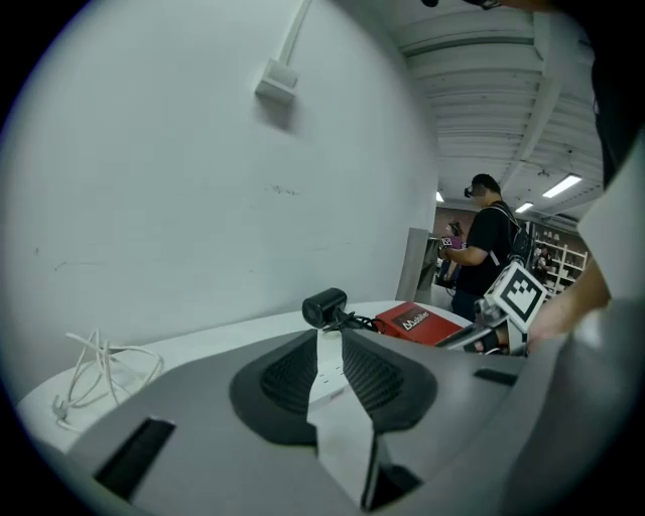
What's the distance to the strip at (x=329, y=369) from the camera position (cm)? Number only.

20.7

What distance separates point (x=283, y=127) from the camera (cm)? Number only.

28.9

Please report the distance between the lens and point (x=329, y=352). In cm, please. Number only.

28.0

